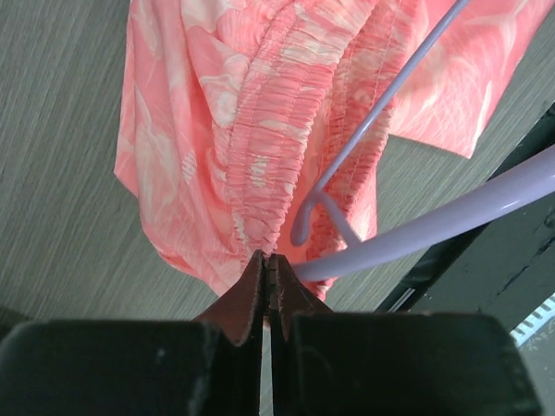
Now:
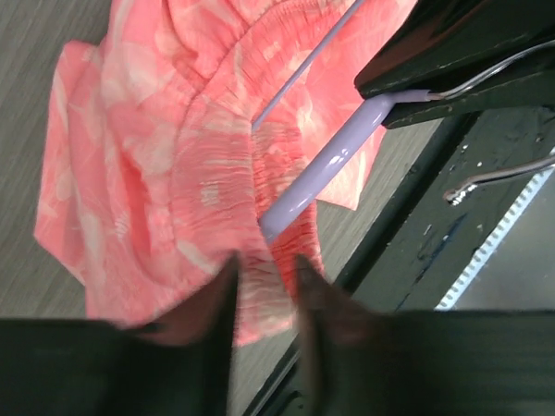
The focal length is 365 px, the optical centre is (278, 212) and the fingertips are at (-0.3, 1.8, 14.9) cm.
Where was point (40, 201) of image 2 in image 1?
[119, 136]
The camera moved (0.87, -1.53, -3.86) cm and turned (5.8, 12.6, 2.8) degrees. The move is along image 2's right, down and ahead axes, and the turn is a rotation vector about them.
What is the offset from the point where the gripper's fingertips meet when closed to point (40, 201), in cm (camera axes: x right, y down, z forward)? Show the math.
Match in image 1: (119, 136)
Lens distortion: small, but the point shifts too little to triangulate reliably
Estimated depth ≈ 27.9 cm
Right of the camera ≈ -18.5 cm
Down from the camera ≈ -0.9 cm
From the fingertips = (right, down, depth) - fingertips = (-18.5, -0.9, 27.9) - (-0.3, 1.8, 14.9) = (-18.2, -2.7, 13.0) cm
If I closed now, would that point be between the fingertips? no
